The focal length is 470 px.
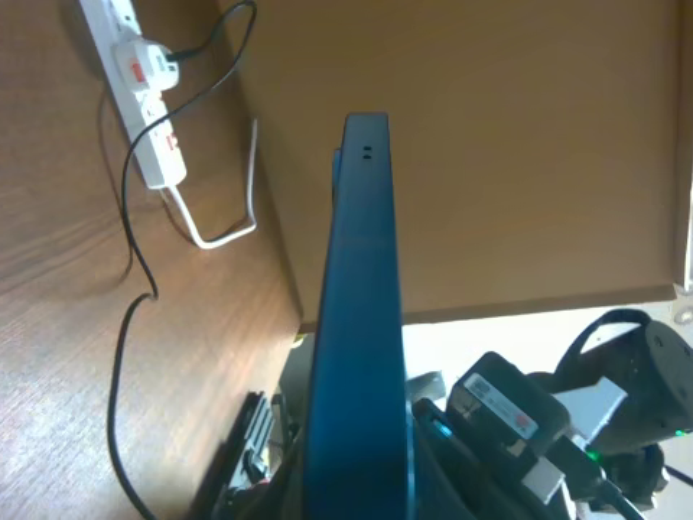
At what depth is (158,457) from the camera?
0.489 meters

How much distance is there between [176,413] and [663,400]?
47.5cm

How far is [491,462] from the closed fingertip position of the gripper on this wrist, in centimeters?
14.7

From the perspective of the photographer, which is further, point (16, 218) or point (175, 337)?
point (175, 337)

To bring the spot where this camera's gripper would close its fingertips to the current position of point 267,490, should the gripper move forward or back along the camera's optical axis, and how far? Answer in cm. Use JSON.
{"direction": "back", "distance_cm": 2.8}

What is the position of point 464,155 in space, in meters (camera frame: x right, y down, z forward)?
(0.219, -0.195, 0.861)

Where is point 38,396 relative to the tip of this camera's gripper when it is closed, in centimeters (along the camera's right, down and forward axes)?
(-23.7, 6.9, 26.9)

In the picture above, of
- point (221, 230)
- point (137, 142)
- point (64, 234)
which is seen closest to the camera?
point (64, 234)

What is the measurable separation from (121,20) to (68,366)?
1.152 ft

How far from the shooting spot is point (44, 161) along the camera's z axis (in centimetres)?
40.6

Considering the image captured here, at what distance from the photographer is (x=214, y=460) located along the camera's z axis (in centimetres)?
59.4

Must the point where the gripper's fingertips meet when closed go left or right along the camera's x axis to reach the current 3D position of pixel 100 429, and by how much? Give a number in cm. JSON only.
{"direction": "left", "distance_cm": 21.9}

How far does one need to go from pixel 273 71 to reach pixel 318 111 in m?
0.107

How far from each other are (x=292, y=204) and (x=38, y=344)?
62.5 centimetres

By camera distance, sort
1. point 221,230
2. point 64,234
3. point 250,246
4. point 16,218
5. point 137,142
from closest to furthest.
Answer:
point 16,218 < point 64,234 < point 137,142 < point 221,230 < point 250,246

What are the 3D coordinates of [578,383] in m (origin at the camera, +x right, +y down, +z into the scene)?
(0.131, 0.070, 0.256)

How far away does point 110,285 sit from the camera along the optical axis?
459 mm

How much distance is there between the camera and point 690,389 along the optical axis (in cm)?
22.9

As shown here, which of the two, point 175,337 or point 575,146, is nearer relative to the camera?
point 175,337

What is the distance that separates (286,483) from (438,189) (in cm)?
85.7

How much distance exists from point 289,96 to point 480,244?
1.518ft

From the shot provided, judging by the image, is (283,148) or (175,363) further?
(283,148)

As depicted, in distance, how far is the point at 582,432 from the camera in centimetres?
17.7

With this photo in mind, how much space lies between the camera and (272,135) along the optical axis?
0.908 metres

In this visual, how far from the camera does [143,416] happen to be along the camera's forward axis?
47.7 cm

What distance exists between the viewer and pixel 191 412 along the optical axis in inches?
22.06

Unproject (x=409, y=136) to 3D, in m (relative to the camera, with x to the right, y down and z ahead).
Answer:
(0.117, -0.229, 0.864)
